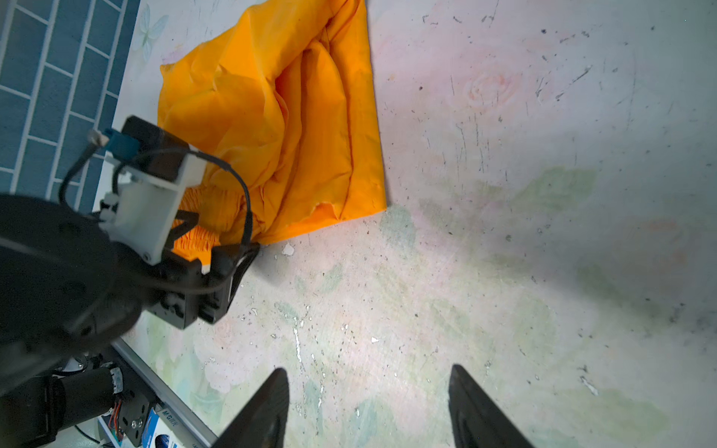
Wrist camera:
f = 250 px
the depth at the surface at (300, 223)?
0.266 meters.

Camera-to-surface at (395, 97) range?
0.244 meters.

What distance is there between the surface at (385, 141) and the surface at (151, 36)?
0.523 meters.

Which is nearer to the camera, would you say: the surface at (629, 211) or the surface at (204, 213)?
The surface at (629, 211).

